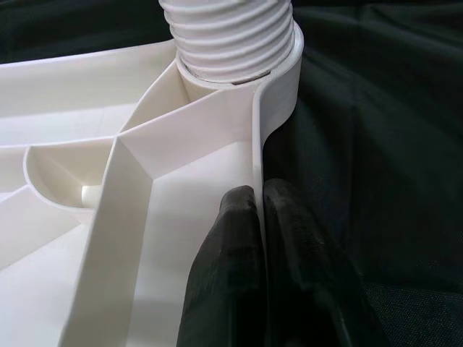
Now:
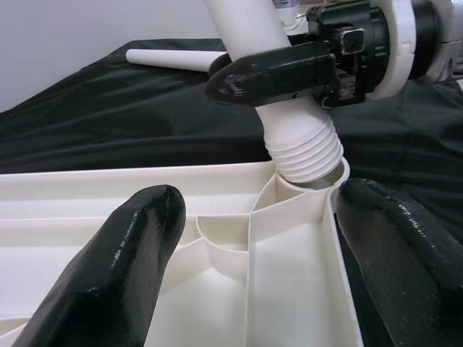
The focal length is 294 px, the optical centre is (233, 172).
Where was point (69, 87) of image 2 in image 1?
out of view
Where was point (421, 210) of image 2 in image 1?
on the gripper
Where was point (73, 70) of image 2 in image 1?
out of view
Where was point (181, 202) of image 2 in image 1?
on the gripper
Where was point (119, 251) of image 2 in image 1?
on the gripper
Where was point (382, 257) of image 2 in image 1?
on the gripper
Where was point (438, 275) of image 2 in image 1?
on the gripper
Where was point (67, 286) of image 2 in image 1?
on the gripper
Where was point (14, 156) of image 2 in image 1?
out of view
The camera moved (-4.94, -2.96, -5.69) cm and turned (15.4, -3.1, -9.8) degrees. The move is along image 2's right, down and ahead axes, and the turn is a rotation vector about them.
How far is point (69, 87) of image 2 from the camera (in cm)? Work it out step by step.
In image 1: out of view, so can't triangulate
Depth by eye ~ 55.1 cm
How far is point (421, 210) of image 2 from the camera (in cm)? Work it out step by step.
In image 1: it moves with the camera, so can't triangulate
Depth by eye ~ 6.9 cm
